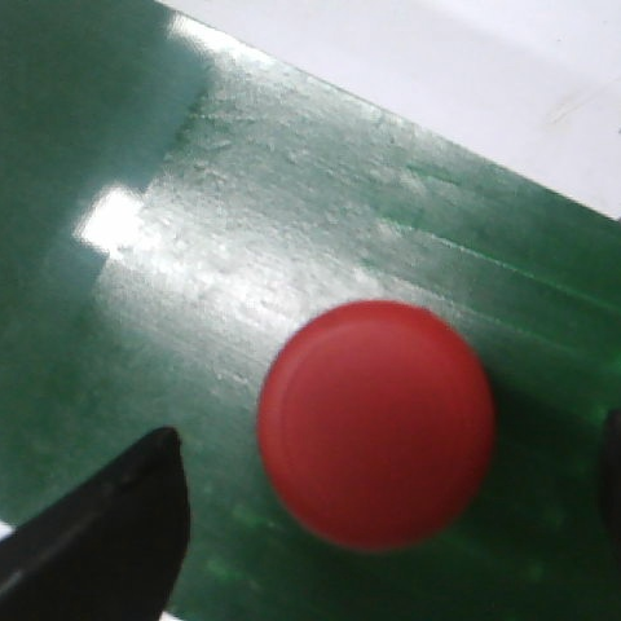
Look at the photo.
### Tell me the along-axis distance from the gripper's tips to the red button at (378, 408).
About 6 millimetres along the axis.

